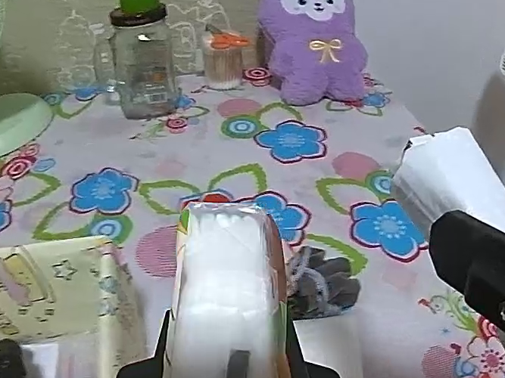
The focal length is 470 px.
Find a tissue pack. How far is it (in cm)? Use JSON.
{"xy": [228, 334], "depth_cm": 8.8}
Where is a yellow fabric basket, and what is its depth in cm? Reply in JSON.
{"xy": [66, 281], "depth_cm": 27.7}
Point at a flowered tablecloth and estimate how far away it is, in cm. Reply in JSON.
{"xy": [294, 146], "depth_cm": 52.0}
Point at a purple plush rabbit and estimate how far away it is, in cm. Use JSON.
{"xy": [316, 31], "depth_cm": 57.1}
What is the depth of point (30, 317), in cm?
28.8
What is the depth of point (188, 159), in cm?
51.0
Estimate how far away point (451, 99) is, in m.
0.801
